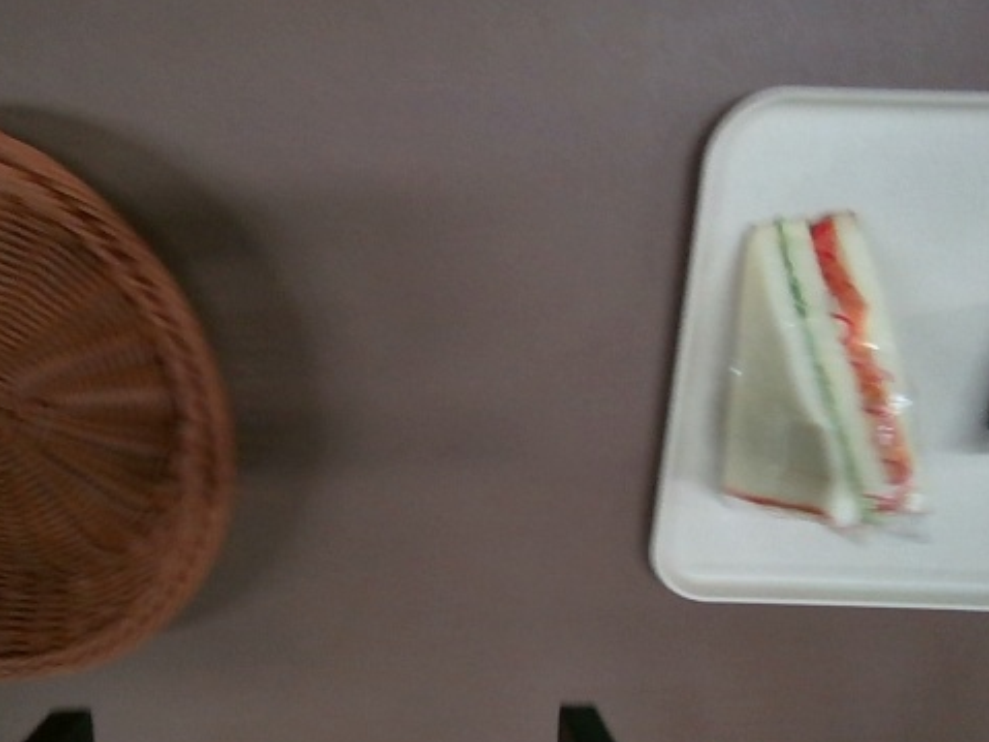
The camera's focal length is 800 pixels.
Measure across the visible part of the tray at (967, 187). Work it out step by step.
True span ≈ 27.2 cm
Opposite edges: (871, 605), (886, 91)
Span in the image = √((886 - 871)² + (605 - 91)²) = 514 px
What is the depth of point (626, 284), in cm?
39.1
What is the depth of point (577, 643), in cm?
47.0
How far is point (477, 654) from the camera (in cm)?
47.5
